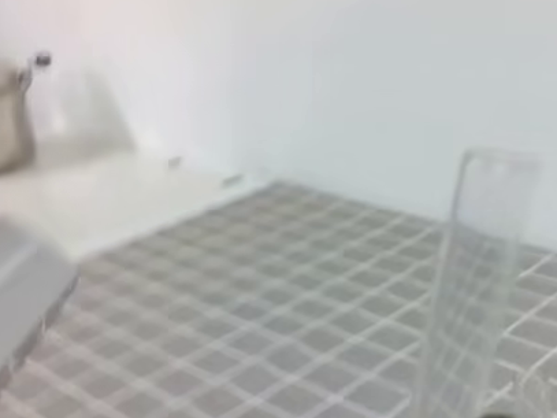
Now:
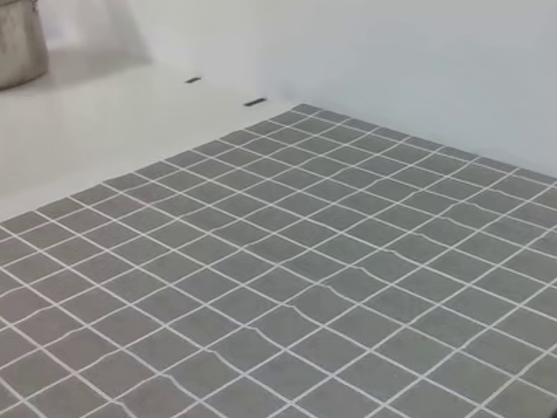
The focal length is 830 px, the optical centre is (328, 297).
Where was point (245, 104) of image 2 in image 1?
[222, 183]
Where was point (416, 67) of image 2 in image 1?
[380, 143]
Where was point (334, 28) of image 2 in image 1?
[303, 109]
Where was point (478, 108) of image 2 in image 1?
[438, 179]
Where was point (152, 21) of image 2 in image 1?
[135, 109]
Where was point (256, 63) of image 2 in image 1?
[232, 145]
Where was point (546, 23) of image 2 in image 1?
[494, 99]
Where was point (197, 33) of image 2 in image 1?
[177, 119]
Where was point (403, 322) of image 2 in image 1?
[367, 371]
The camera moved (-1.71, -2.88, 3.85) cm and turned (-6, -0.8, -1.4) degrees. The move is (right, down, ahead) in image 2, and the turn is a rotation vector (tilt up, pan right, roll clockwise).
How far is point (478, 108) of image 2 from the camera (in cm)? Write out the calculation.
Match in image 1: (438, 179)
Lens distortion: small
With the camera's turn undone = (438, 179) rotated by (6, 0.8, 1.4) degrees = (456, 91)
Shift in x = 456 − 478 = -22 px
Pixels from centre = 456 − 328 = 128 px
Depth = (focal length × move right − pixels from centre × move ahead) ÷ shift = (830 × (-1.71) − 128 × 3.85) ÷ (-22) = (-1419.3 − 492.8) ÷ (-22) = -1912.1 ÷ (-22) = 86.9 cm
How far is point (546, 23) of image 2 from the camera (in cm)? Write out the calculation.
Match in image 1: (494, 99)
Lens distortion: small
With the camera's turn undone = (494, 99) rotated by (6, 0.8, 1.4) degrees = (518, 8)
Shift in x = 518 − 546 = -28 px
Pixels from centre = 518 − 328 = 190 px
Depth = (focal length × move right − pixels from centre × move ahead) ÷ shift = (830 × (-1.71) − 190 × 3.85) ÷ (-28) = (-1419.3 − 731.5) ÷ (-28) = -2150.8 ÷ (-28) = 76.8 cm
